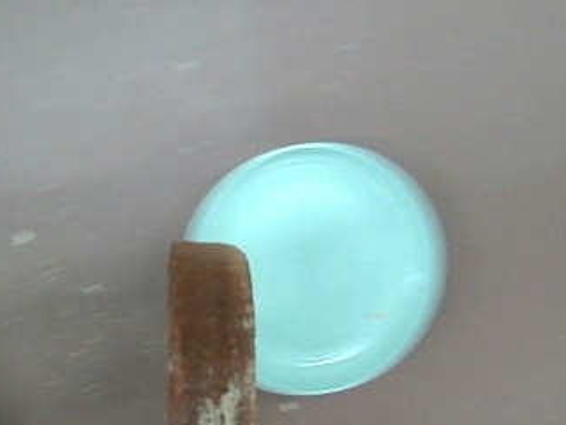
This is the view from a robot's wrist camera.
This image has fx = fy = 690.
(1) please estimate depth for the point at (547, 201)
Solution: About 57.0 cm.
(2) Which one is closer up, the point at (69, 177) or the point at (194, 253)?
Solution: The point at (194, 253), it seems.
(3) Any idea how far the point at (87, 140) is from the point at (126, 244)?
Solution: Looks like 8.3 cm.
